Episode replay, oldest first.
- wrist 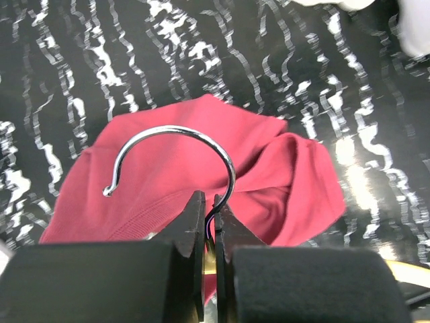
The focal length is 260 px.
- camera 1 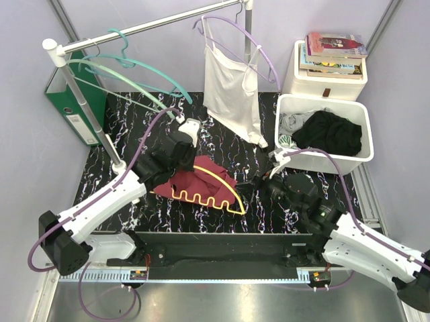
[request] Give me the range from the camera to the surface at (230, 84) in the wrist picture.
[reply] 35.6cm.
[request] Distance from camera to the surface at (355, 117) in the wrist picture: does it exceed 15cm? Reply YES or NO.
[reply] YES.
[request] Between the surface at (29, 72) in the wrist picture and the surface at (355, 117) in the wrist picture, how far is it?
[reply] 45.0cm.
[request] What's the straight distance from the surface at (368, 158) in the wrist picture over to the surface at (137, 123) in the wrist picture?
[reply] 30.6cm.
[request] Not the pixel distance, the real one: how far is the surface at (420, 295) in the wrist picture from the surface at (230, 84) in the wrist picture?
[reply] 37.0cm.
